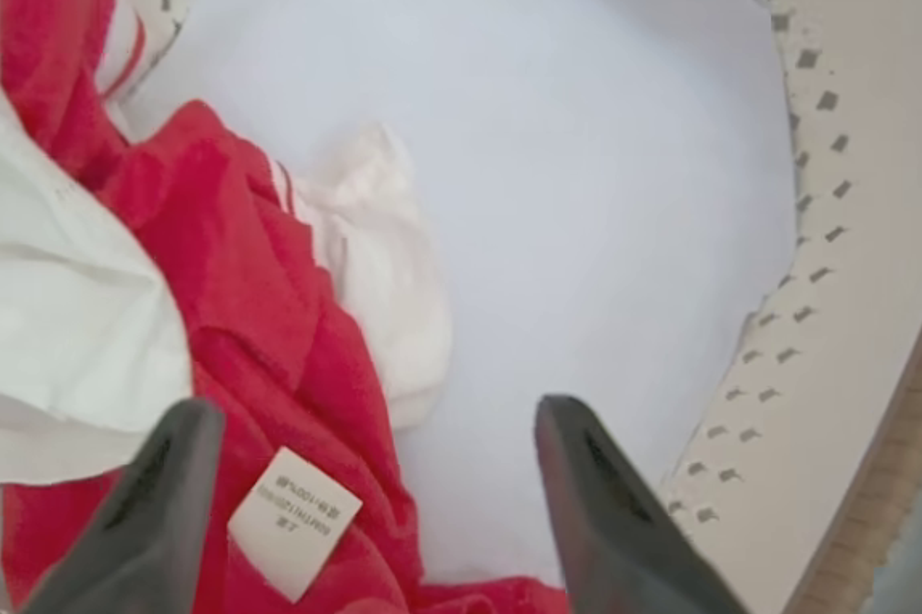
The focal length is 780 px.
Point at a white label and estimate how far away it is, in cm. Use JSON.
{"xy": [291, 518], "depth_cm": 20.2}
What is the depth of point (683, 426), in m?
0.247
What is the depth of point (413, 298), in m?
0.237
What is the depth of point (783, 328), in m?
0.227
